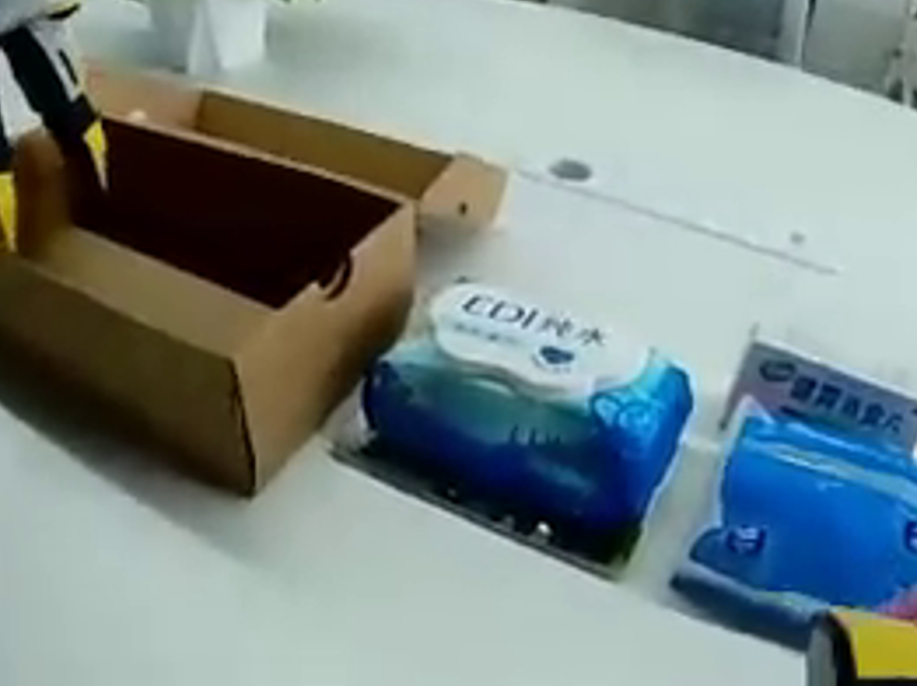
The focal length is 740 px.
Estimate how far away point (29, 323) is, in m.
0.372
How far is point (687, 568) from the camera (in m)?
0.285
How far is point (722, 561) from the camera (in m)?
0.274
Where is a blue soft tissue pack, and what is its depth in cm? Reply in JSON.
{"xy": [551, 418], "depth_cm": 31.4}
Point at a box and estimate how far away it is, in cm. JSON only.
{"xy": [218, 295], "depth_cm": 46.8}
